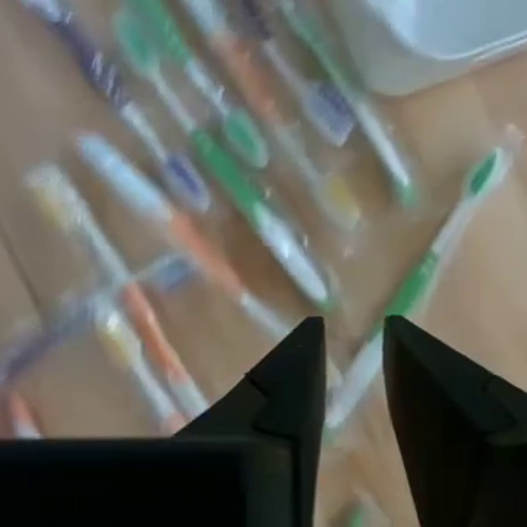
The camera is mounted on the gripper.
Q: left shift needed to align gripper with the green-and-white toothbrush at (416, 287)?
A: nope
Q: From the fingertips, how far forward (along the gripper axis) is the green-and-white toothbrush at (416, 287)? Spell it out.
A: one hundred forty-six millimetres
